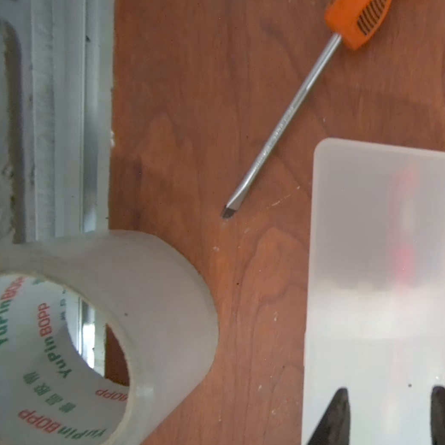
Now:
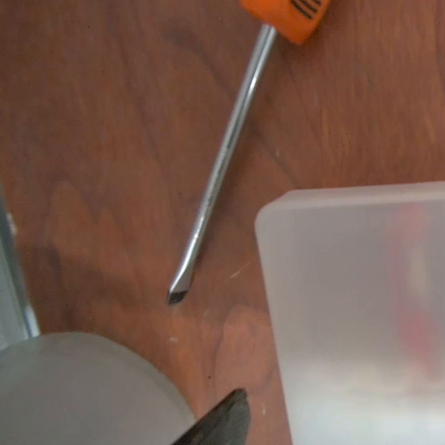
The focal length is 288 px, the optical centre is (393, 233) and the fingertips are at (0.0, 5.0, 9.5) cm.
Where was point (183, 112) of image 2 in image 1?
[263, 79]
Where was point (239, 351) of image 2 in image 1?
[265, 265]
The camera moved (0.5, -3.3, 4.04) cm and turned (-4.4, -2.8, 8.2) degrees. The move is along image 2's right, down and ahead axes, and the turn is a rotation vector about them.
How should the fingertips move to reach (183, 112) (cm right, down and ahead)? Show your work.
Match in image 1: (263, 79)
Lens distortion: small
Corrected for the turn = (263, 79) rotated by (4.4, 2.8, -8.2) degrees = (252, 73)
Shift in x = 252 - 183 = 69 px
Pixels from centre = 252 - 393 = -141 px
Depth = (focal length · move right - pixels from centre · move ahead) / shift = (288 · 0.5 - (-141) · 4.04) / 69 = (144 - (-569.64)) / 69 = 713.64 / 69 = 10.3 cm
Right of the camera ≈ -7.5 cm
Down from the camera ≈ -4.1 cm
Offset = (right, down, depth) - fingertips = (-7.5, -4.1, 10.3) - (0.0, 5.0, 9.5) = (-7.5, -9.1, 0.8) cm
Would closing now pinch that exact spot? no
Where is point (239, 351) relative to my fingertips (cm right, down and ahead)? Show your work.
Match in image 1: (265, 265)
Lens distortion: small
Corrected for the turn = (265, 265) rotated by (4.4, 2.8, -8.2) degrees = (286, 259)
Shift in y = 259 - 351 = -92 px
Pixels from centre = 259 - 233 = 26 px
Depth = (focal length · move down - pixels from centre · move ahead) / shift = (288 · (-3.3) - 26 · 4.04) / (-92) = (-950.4 - 105.04) / (-92) = -1055.44 / (-92) = 11.5 cm
Right of the camera ≈ -6.1 cm
Down from the camera ≈ 4.4 cm
Offset = (right, down, depth) - fingertips = (-6.1, 4.4, 11.5) - (0.0, 5.0, 9.5) = (-6.1, -0.6, 2.0) cm
Would closing now pinch that exact spot? no
